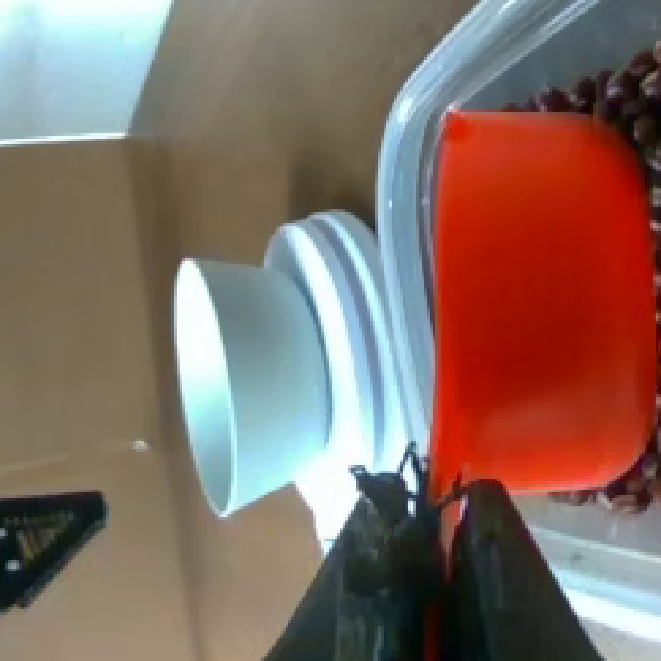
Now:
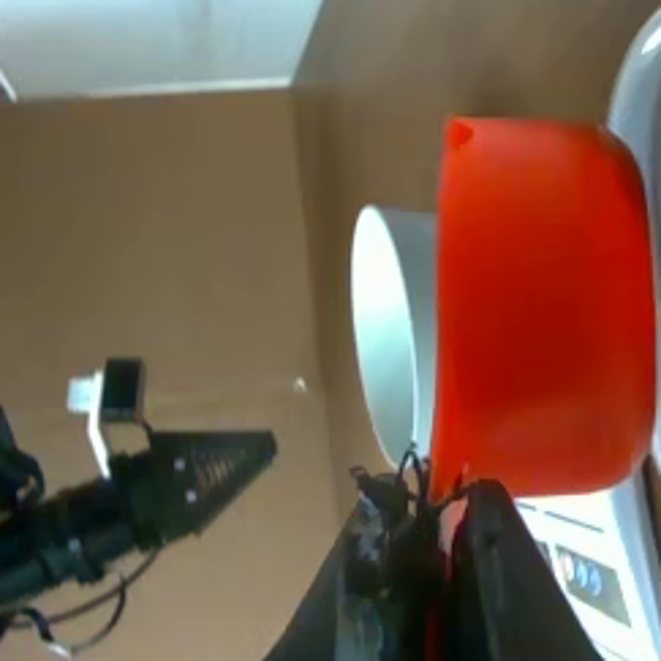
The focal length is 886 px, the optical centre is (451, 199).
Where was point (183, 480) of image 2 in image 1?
[5, 549]
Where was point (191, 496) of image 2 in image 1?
[14, 566]
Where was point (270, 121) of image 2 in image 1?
[103, 173]
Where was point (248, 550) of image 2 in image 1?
[83, 627]
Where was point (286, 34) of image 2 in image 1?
[115, 89]
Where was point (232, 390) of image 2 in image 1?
[63, 456]
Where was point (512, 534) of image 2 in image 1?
on the gripper
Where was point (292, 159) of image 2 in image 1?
[126, 213]
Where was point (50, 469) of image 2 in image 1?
out of view
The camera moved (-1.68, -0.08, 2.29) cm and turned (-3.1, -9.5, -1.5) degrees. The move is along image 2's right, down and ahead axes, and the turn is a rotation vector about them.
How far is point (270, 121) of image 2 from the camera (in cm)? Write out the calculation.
In image 1: (103, 173)
Lens distortion: small
Corrected for the turn = (103, 173) rotated by (3.1, 9.5, 1.5) degrees = (264, 120)
Parallax in x = 264 − 270 = -6 px, too small to triangulate
Estimated depth ≈ 122.0 cm
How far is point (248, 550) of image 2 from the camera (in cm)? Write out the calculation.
In image 1: (83, 627)
Lens distortion: small
Corrected for the turn = (83, 627) rotated by (3.1, 9.5, 1.5) degrees = (242, 542)
Parallax in y = 542 − 550 = -8 px, too small to triangulate
Estimated depth ≈ 111.8 cm
